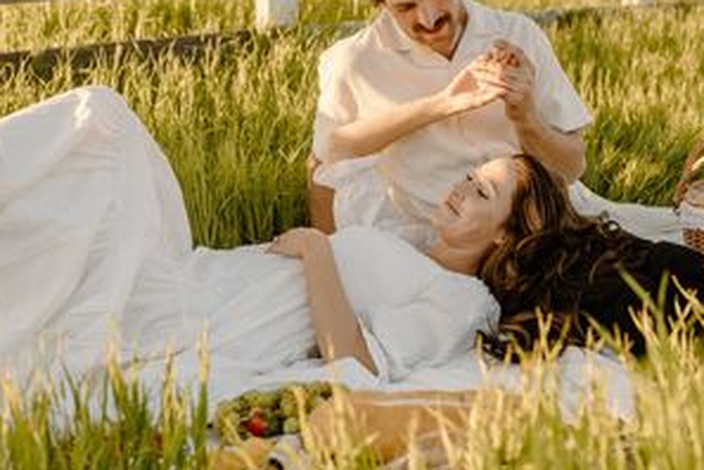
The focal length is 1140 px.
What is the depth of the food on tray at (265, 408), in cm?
253.3
